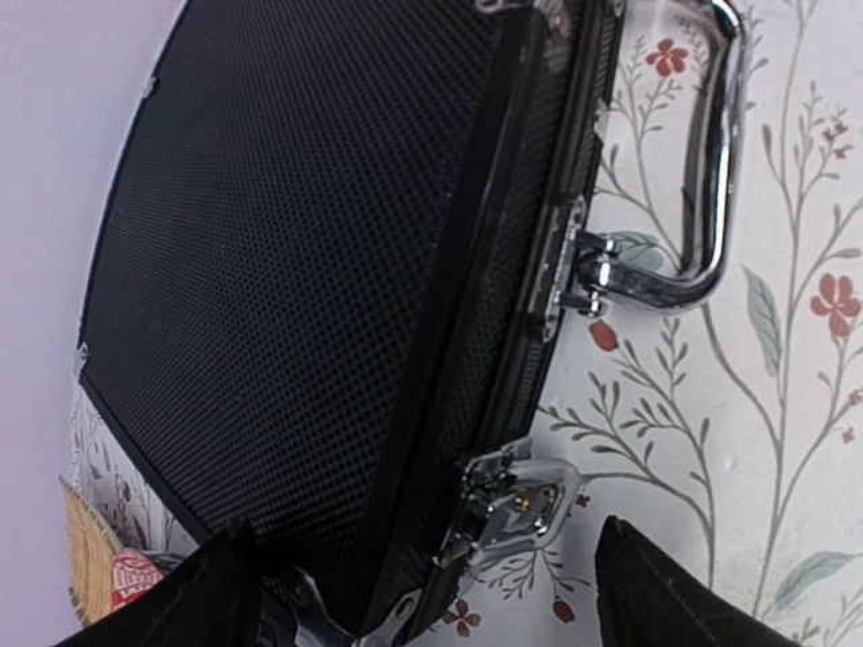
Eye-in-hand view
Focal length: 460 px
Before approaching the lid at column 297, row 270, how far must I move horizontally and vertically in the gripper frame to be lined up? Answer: 2.8 cm left, 5.5 cm up
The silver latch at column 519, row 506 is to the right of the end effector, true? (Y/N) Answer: Y
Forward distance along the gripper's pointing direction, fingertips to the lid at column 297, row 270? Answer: 2.8 cm
